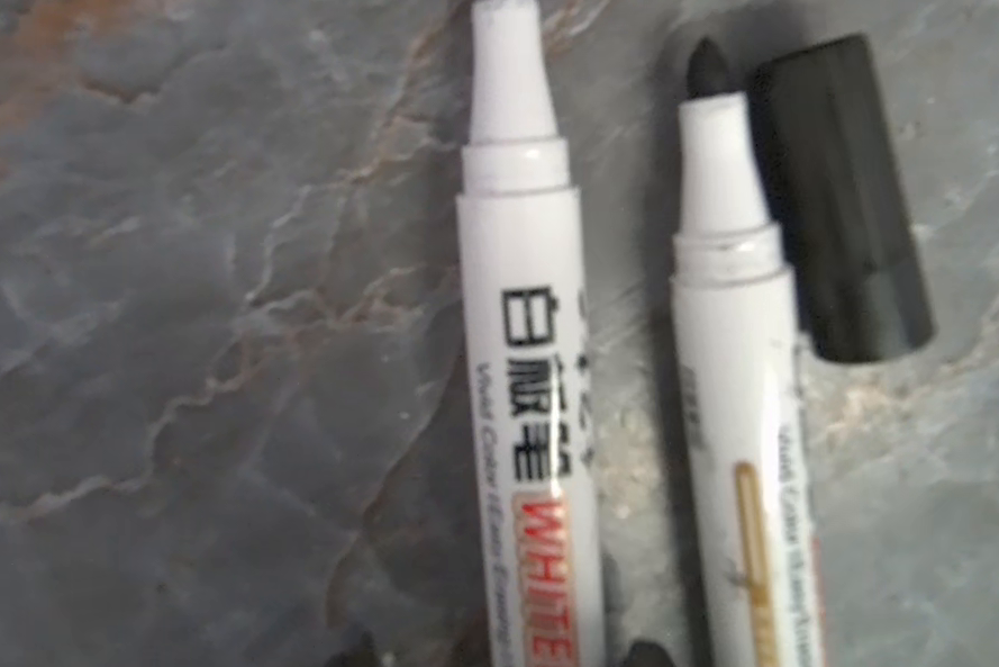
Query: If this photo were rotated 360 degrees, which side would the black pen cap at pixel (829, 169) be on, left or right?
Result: right
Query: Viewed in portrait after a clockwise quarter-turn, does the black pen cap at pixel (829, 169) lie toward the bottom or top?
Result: bottom
